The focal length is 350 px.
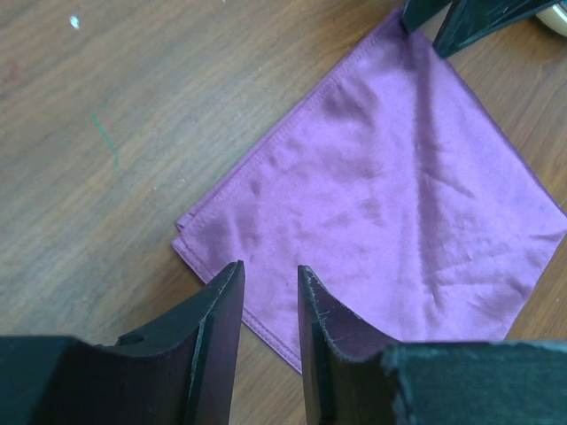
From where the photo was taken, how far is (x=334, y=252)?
0.239 m

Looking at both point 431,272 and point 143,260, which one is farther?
point 431,272

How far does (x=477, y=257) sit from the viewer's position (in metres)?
0.283

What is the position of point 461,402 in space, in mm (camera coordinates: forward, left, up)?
(30, -15, -17)

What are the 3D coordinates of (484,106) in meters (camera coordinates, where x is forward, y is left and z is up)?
(0.296, -0.169, 0.094)

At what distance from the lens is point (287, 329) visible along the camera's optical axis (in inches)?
8.87

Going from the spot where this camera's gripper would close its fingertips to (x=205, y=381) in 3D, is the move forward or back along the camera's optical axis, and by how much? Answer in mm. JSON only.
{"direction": "back", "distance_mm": 71}

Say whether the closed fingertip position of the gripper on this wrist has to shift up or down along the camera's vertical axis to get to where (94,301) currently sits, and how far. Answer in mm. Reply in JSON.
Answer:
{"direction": "down", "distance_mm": 23}

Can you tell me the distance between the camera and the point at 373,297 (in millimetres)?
247

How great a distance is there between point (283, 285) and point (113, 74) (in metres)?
0.162

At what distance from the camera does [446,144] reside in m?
0.276

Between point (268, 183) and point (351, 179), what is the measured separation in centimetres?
6.1

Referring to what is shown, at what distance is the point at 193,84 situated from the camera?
0.695ft

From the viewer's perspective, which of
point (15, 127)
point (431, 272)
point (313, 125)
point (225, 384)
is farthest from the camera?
point (431, 272)

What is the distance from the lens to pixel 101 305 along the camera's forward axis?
0.624 feet

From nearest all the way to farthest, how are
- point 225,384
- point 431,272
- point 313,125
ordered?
point 225,384
point 313,125
point 431,272

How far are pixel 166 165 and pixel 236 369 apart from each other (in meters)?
0.133

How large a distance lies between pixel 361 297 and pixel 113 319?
158mm

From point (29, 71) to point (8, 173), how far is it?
56mm

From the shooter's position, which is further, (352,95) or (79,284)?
(352,95)

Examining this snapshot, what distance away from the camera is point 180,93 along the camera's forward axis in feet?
0.686

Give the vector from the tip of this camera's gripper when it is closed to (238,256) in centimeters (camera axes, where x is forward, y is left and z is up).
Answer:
(6.8, 2.3, -0.1)

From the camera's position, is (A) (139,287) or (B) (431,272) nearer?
(A) (139,287)

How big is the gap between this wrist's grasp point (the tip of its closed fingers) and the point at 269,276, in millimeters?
76

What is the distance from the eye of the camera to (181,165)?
8.18 inches

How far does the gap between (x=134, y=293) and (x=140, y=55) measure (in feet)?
0.457

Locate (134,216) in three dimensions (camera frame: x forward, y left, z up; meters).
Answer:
(0.198, 0.089, -0.001)
